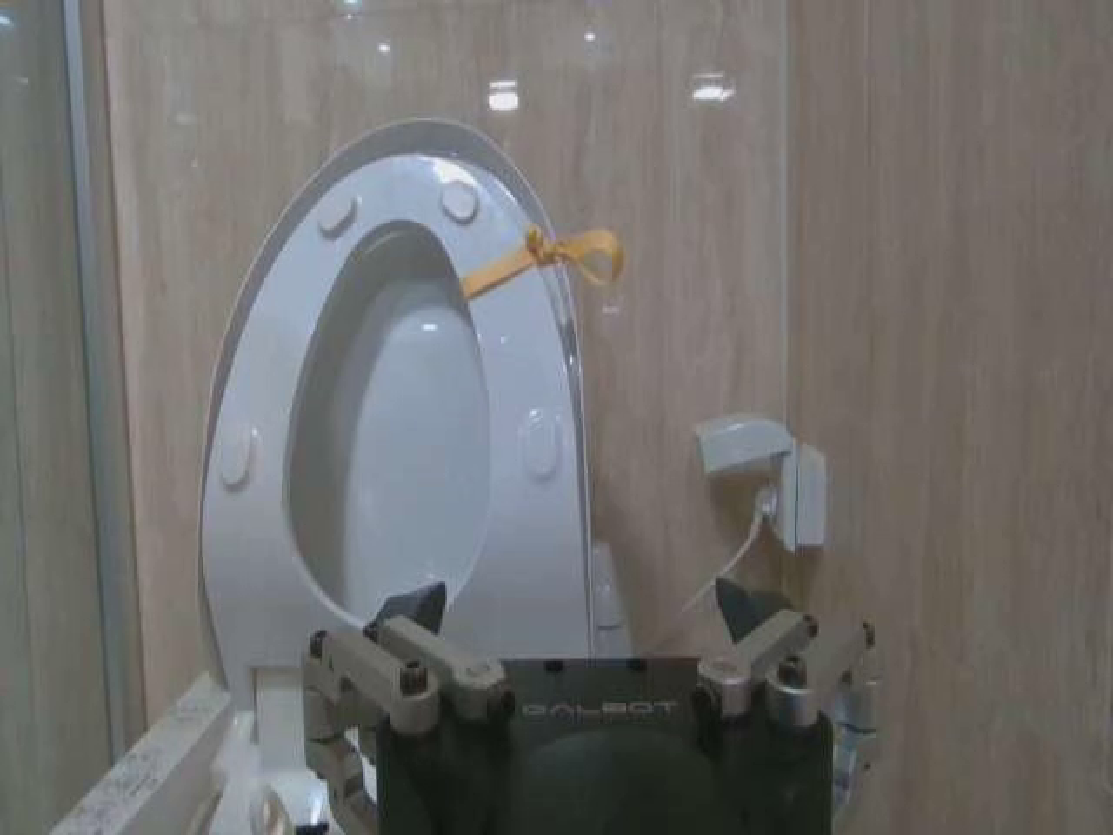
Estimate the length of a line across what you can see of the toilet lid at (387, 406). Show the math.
True span ≈ 37.2 cm
Edge pixels: (209, 416), (579, 396)
Span in the image = √((579 - 209)² + (416 - 396)²) = 371 px
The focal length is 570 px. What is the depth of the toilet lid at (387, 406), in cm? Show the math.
Distance from the camera = focal length · true span / span in the image = 570 · 37.2 / 371 = 57.2 cm
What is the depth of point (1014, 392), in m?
0.360
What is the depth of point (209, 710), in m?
0.540
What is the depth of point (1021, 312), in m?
0.356
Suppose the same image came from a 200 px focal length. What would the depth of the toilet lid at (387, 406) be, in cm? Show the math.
Distance from the camera = focal length · true span / span in the image = 200 · 37.2 / 371 = 20.1 cm
